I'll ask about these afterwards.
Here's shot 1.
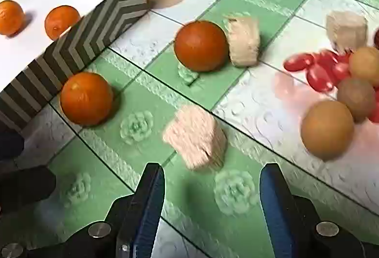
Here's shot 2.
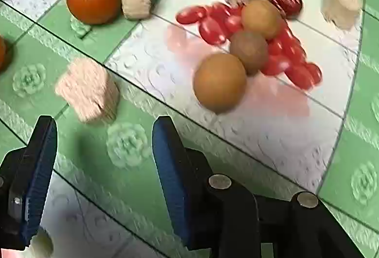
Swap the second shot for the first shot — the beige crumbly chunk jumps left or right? right
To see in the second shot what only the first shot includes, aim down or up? up
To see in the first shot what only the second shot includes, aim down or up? down
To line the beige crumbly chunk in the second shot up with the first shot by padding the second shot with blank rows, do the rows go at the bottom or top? top
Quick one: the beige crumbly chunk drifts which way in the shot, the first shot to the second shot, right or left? left
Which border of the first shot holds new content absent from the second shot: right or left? left
